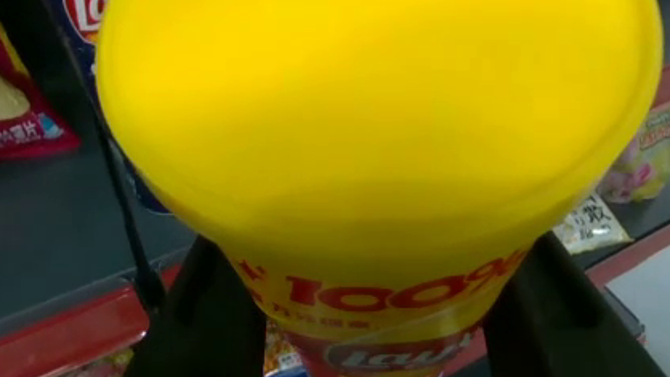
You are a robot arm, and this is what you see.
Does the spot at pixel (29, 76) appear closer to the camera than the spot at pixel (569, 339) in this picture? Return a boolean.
false
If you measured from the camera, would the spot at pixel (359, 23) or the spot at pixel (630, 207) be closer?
the spot at pixel (359, 23)
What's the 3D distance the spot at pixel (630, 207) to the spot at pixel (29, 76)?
914 mm
